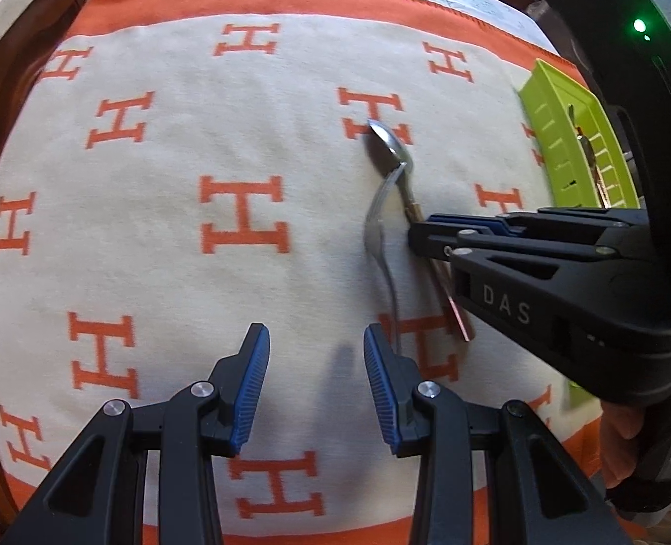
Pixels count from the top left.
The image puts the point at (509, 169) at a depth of 20 centimeters.
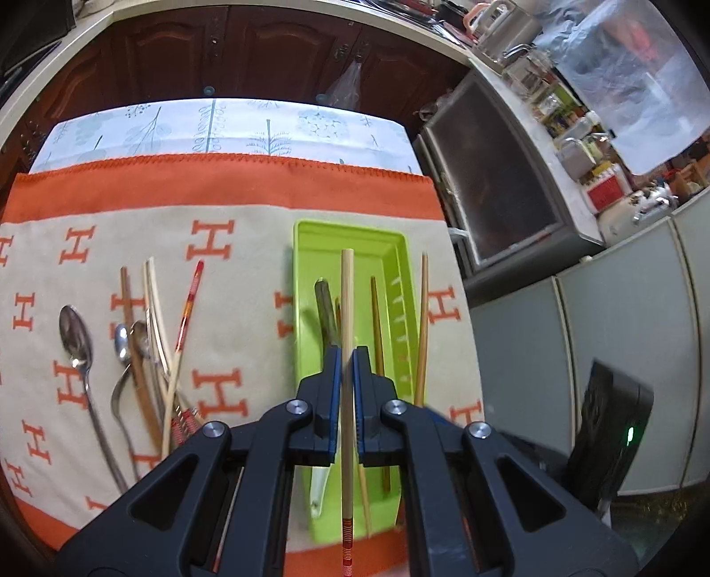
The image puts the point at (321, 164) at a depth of 32 centimeters.
